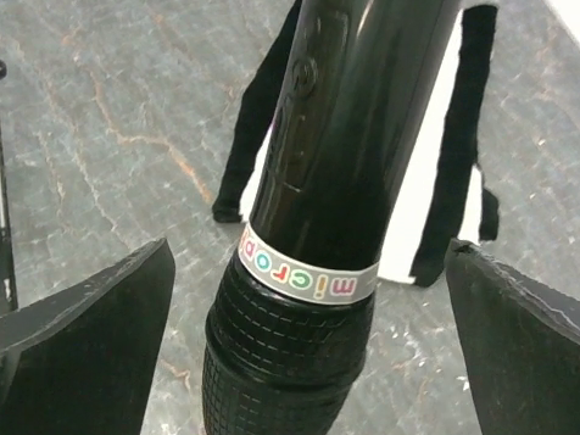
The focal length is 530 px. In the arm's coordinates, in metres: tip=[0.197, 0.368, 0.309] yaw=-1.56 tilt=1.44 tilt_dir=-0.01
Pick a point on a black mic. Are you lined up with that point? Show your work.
Black mic: pixel (289, 318)
Going straight down, the gripper lands at: (308, 250)
Gap right in the picture ≈ -0.007 m
Gap up in the picture ≈ -0.025 m
Picture right, in the arm's axes = (cos(yaw), sin(yaw)) = (cos(-1.56), sin(-1.56)) = (0.011, -1.000)
Picture up, in the arm's axes = (-sin(yaw), cos(yaw)) = (1.000, 0.011)
Move = gap right · picture right + gap up · picture up = -0.007 · (0.011, -1.000) + (-0.025) · (1.000, 0.011) = (-0.025, 0.007) m
Goal = tip + move = (0.197, 0.368) + (-0.025, 0.007) = (0.172, 0.375) m
Length of the move = √((-0.025)² + 0.007²) = 0.026 m
Lined up (within 0.02 m)? 0.026 ≥ 0.02, so no
